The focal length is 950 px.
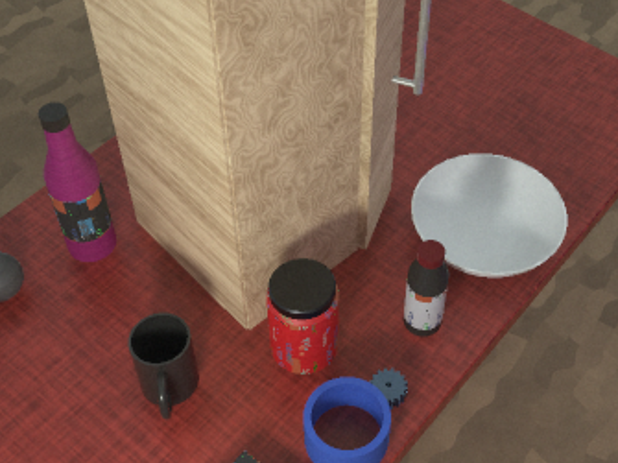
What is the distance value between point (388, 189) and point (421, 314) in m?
0.217

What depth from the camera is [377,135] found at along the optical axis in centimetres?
107.1

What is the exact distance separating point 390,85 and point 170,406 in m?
0.426

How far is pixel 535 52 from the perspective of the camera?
1432 mm

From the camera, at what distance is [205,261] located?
3.649ft

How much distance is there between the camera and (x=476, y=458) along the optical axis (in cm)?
172.5

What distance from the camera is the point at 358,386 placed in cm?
103.4

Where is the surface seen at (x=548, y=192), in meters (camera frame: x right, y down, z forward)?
(0.308, -0.049, 1.204)

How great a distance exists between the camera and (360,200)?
44.47 inches

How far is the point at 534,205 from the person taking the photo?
1219 mm

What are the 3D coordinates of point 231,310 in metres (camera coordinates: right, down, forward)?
(-0.091, 0.093, 1.139)

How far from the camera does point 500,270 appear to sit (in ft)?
3.825

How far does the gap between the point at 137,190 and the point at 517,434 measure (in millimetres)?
930
